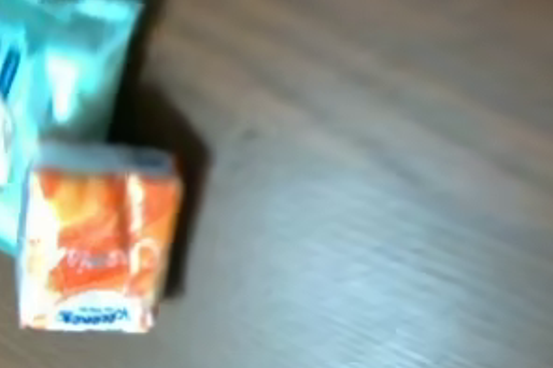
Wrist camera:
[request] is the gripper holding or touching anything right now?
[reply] no, there's no gripper in view and nothing looks held.
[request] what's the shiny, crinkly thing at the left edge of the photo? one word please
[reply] packet
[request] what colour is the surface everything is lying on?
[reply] it's a greyish brown.
[request] For a two-finger grasp, how wide is the small orange carton at (98, 236)? Give it in cm.
[reply] 5.3cm
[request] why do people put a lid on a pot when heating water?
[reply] it keeps the heat in so the water boils faster.
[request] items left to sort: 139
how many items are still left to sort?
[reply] 139 items
